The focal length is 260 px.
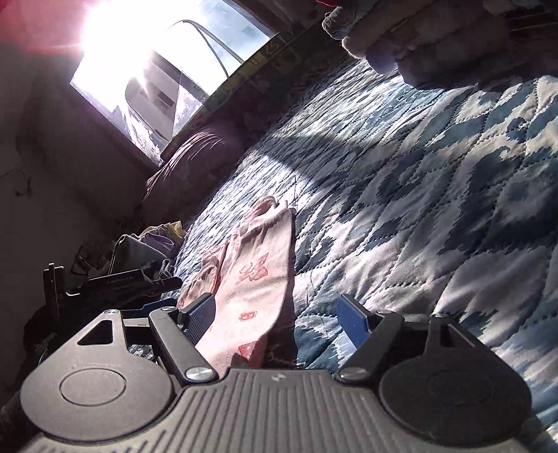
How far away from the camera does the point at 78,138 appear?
5.389 feet

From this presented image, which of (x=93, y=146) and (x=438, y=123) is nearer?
(x=438, y=123)

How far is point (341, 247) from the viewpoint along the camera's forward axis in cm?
18.8

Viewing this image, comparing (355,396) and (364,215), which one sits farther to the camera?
(364,215)

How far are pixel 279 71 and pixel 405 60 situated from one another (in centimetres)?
142.6

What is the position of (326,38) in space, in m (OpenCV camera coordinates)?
(0.304, -1.187, 1.322)

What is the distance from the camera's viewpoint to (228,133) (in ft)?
4.582

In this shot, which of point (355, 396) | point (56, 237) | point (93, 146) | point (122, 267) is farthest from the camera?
point (93, 146)

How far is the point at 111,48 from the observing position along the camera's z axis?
1.344 metres

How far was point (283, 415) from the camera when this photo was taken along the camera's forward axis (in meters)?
0.042

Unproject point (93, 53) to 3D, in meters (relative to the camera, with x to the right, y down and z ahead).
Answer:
(-1.461, -1.398, 1.336)

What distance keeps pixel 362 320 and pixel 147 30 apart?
2113mm

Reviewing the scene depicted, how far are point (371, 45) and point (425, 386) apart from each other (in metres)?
0.390

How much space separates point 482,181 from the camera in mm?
117

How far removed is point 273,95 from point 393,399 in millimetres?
1756

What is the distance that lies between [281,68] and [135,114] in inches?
43.18

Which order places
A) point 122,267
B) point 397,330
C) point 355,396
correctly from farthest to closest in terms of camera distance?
point 122,267 → point 397,330 → point 355,396

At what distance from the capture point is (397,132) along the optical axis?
236 mm

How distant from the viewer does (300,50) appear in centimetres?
137.8

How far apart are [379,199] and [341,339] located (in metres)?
0.111

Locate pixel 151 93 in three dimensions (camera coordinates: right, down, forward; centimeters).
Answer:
(-91.1, -96.7, 154.6)

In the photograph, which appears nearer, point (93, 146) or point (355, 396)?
point (355, 396)

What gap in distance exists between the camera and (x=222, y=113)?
1.597 metres
